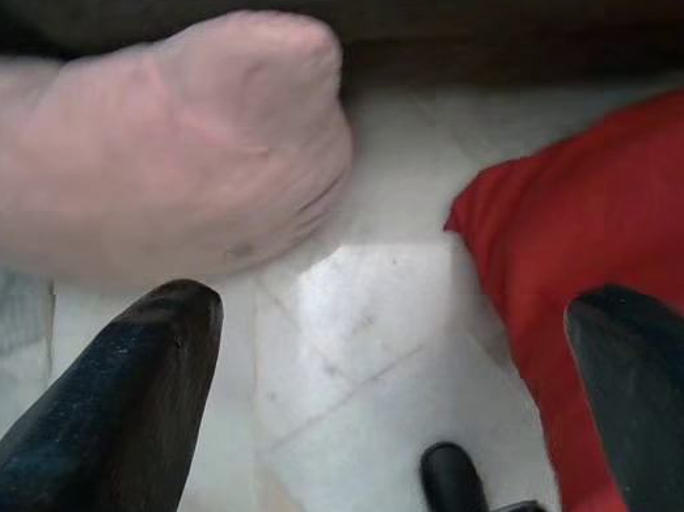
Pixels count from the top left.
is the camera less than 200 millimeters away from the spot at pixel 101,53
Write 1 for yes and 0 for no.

0

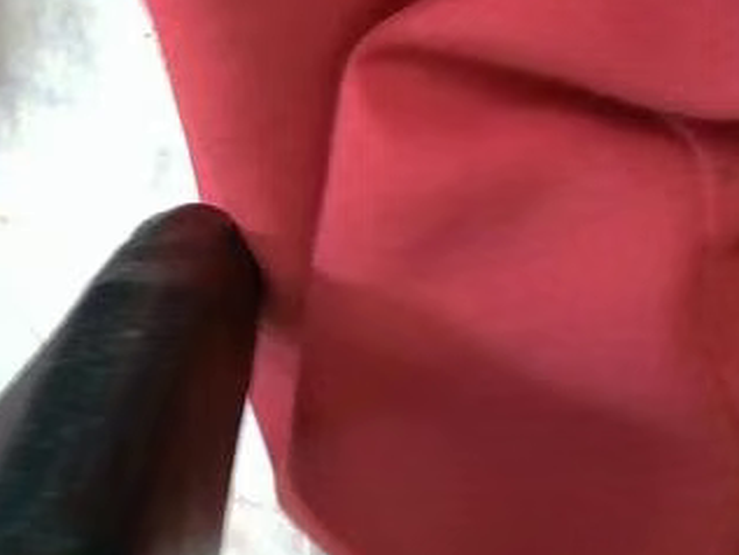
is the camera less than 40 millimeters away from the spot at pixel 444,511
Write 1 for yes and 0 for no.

0

